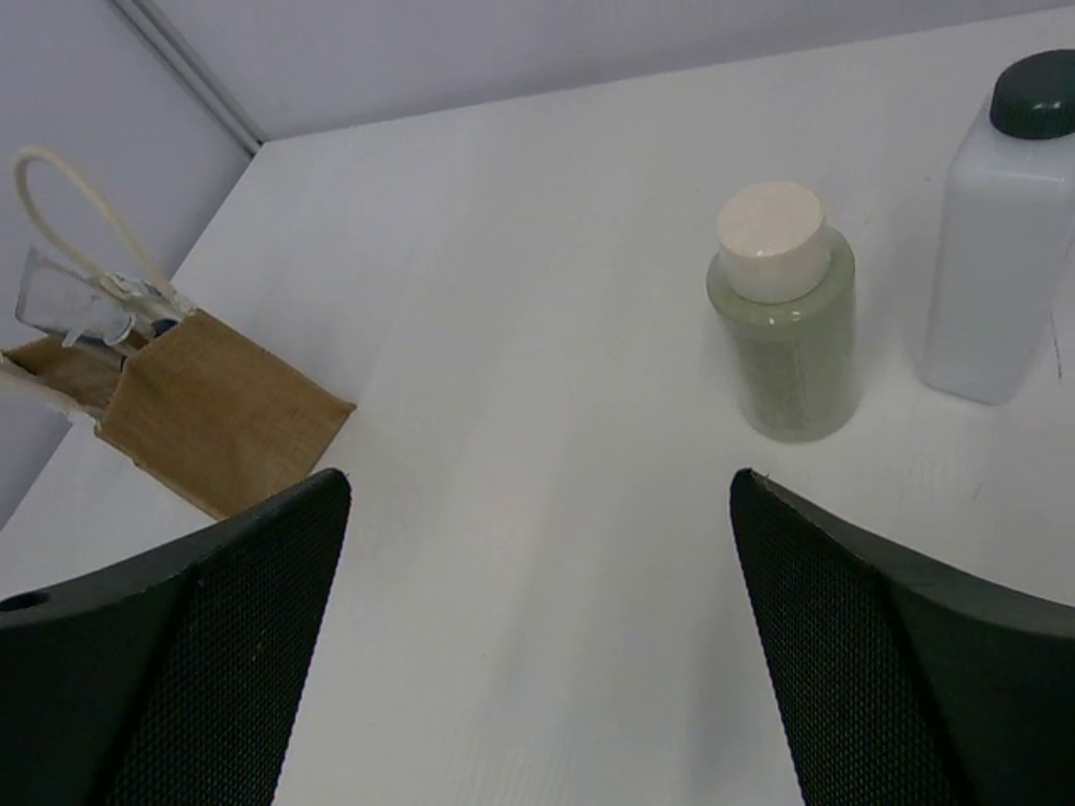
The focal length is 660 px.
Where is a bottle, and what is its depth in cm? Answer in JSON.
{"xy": [781, 269], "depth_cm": 28.4}
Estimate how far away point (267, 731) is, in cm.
10.8
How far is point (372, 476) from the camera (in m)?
0.507
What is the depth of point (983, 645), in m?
0.062
